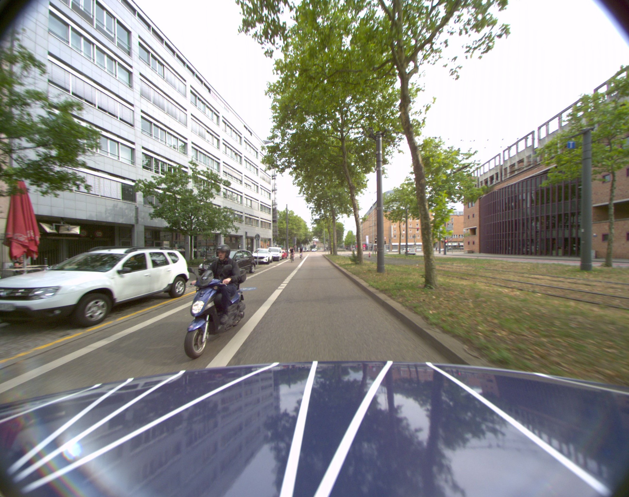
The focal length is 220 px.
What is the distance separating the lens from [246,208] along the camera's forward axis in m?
37.6

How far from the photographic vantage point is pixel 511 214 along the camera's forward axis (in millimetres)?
36040

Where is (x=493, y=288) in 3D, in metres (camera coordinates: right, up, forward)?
(6.52, -1.37, 8.09)

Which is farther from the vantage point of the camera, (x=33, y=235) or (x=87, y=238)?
(x=87, y=238)

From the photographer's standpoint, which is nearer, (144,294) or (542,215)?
(144,294)

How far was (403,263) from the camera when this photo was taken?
21101mm

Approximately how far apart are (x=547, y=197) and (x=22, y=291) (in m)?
47.3

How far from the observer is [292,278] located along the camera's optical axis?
12.1 m

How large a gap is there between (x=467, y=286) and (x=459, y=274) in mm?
4619

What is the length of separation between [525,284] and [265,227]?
4152cm

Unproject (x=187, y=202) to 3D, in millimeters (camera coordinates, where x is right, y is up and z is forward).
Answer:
(-10667, 4013, 18336)

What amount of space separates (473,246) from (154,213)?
62952mm

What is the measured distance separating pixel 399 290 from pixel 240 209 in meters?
33.2

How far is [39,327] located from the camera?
4.06 meters

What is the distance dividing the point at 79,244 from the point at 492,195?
188 feet

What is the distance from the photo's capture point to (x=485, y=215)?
43641 mm

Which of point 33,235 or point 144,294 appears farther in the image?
point 33,235

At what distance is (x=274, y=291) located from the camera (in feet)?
28.2

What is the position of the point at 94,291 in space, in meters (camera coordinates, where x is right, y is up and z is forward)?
(-4.64, -0.85, 4.64)

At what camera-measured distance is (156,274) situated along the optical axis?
21.1ft

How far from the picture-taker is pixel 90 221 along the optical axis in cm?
1593

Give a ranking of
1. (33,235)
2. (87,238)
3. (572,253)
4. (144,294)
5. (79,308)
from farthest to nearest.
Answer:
(572,253), (87,238), (33,235), (144,294), (79,308)

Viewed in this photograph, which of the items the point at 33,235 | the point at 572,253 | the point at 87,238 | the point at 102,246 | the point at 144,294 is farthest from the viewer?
the point at 572,253
